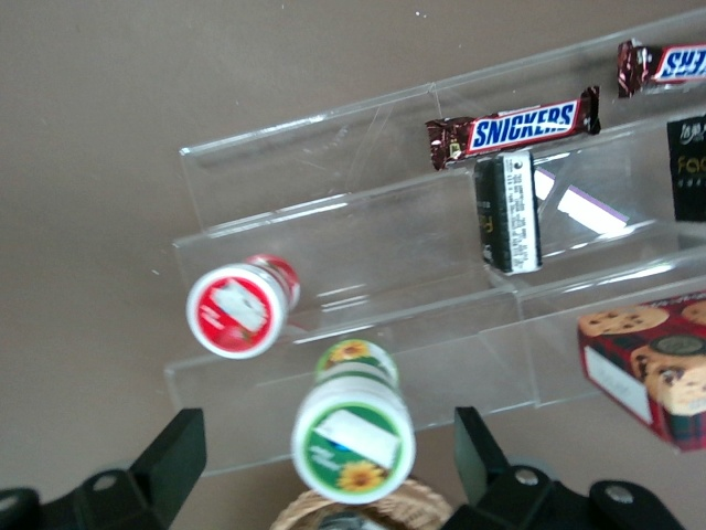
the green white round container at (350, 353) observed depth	24.9 centimeters
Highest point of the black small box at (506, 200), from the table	14.4 centimeters
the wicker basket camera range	40.1 centimeters
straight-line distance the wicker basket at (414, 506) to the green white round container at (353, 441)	26.8 centimeters
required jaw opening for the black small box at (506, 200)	3.8 centimeters
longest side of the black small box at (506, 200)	7.5 centimeters
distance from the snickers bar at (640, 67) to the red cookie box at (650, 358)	27.6 centimeters
